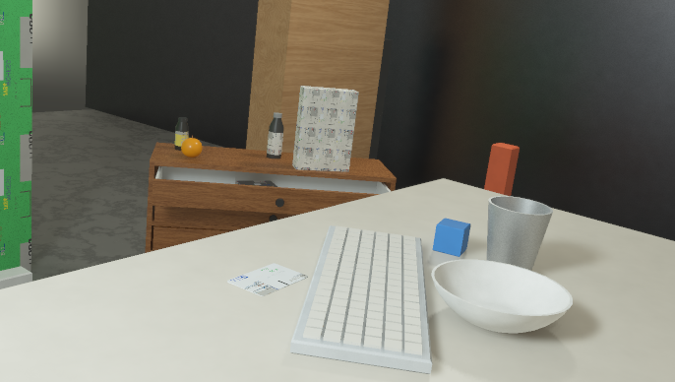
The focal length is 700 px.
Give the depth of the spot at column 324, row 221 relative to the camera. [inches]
41.4 inches.
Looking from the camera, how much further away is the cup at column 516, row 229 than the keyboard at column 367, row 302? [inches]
5.6 inches.
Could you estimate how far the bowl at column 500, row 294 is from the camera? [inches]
32.4 inches.
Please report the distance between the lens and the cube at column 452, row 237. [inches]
37.9 inches.
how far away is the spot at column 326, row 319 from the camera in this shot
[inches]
27.4 inches.
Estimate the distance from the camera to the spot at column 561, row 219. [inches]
48.0 inches.
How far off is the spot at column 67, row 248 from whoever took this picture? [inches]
109.4 inches.
